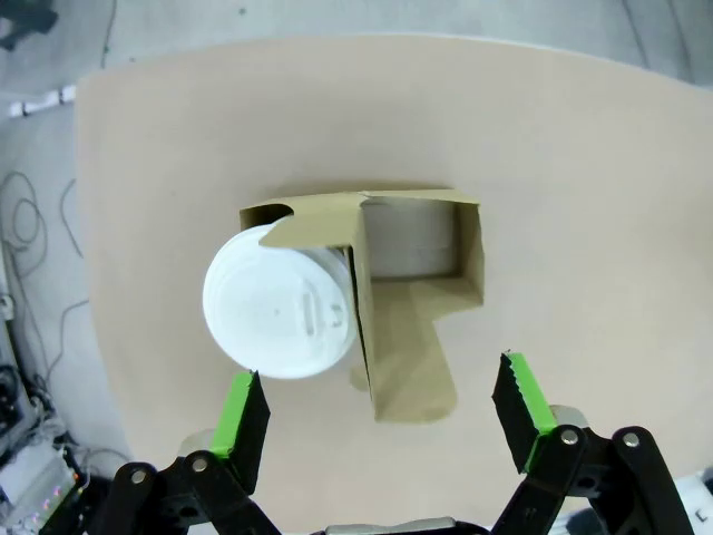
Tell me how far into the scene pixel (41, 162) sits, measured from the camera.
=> Its depth is about 124 cm.
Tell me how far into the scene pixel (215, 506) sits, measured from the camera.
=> Its depth is about 8 cm.
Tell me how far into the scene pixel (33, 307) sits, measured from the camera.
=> Its depth is about 139 cm.
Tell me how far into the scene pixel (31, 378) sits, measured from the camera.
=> Its depth is about 148 cm.
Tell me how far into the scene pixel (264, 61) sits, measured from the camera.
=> Its depth is about 34 cm.
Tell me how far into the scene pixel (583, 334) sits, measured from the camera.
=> Its depth is about 40 cm.
